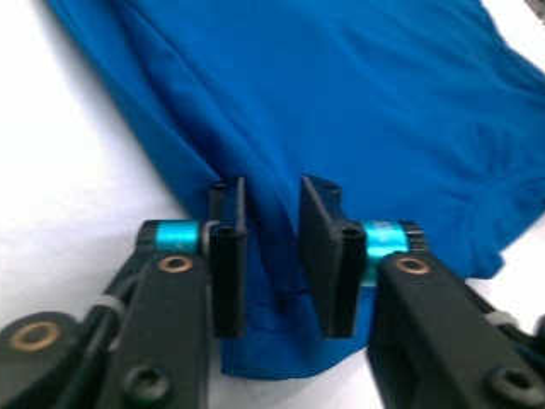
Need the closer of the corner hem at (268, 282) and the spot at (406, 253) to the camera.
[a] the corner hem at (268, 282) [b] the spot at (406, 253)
[b] the spot at (406, 253)
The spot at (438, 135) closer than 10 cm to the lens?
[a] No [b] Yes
[a] No
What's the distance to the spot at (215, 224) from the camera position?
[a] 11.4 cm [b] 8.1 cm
[b] 8.1 cm
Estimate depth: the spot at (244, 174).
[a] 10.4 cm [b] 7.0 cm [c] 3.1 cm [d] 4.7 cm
[a] 10.4 cm
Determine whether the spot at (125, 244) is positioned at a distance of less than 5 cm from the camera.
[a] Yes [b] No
[b] No
